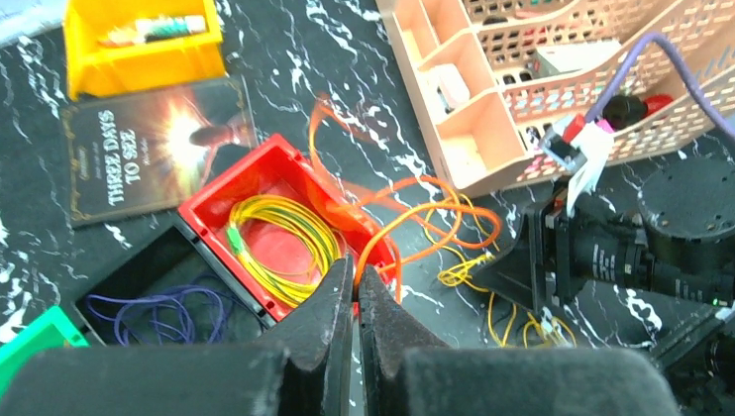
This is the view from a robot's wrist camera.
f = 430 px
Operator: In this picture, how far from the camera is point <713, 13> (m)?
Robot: I'd say 0.427 m.
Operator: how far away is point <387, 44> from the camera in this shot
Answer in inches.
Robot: It's about 22.5 in away.
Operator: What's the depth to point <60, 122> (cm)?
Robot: Depth: 47.6 cm.
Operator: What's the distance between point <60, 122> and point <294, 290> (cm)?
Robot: They're about 34.1 cm apart.
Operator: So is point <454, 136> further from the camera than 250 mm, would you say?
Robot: Yes
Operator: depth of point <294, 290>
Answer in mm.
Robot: Estimated at 385 mm.
